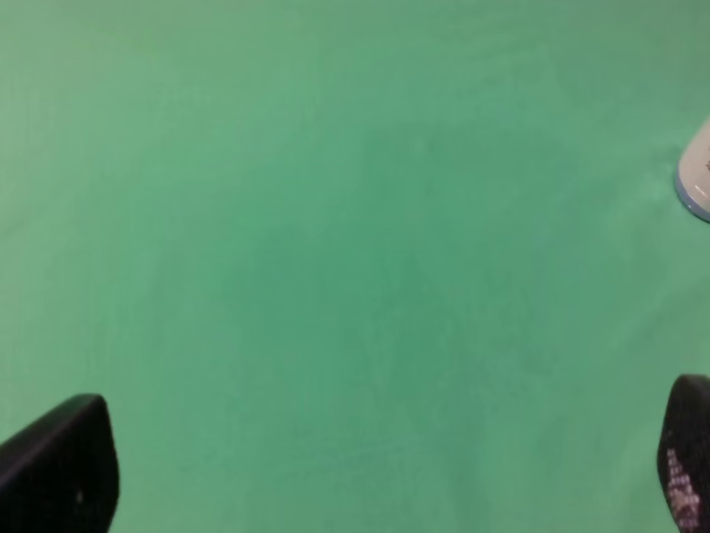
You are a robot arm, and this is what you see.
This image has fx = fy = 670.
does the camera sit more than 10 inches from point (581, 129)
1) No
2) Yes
2

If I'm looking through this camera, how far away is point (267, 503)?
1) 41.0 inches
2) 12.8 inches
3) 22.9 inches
2

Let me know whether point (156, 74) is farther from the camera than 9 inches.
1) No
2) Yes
2

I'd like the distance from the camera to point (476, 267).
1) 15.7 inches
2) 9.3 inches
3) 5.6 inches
1

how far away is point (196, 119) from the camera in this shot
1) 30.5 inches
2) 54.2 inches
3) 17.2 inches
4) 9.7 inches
3

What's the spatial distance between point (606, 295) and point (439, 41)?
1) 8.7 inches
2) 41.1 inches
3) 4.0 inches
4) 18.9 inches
1

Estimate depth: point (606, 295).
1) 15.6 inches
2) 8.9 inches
1

